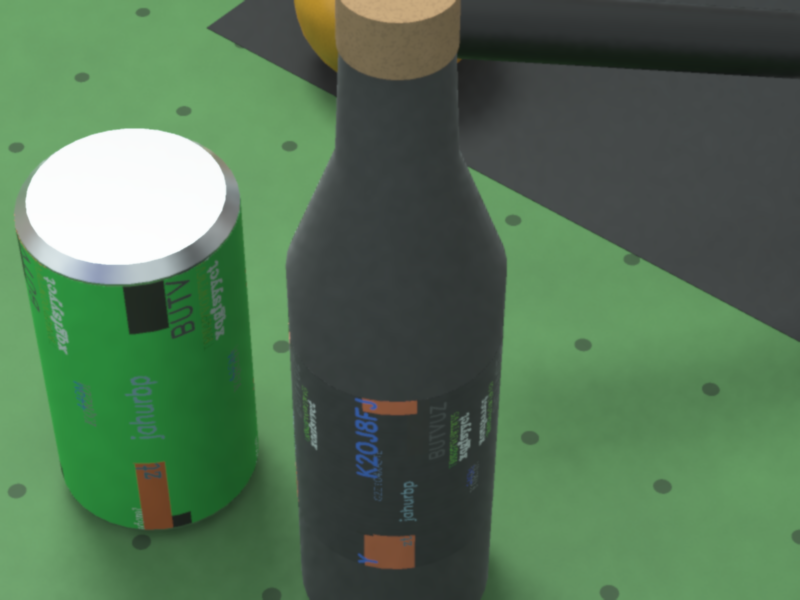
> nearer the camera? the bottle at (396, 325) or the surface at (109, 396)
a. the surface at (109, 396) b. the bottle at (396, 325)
b
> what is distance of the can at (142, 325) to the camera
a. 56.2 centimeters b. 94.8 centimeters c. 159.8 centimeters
a
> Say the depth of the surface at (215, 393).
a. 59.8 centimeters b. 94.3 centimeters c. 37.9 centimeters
a
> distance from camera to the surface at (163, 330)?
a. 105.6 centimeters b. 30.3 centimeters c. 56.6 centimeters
c
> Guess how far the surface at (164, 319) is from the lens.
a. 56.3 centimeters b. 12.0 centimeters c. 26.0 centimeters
a
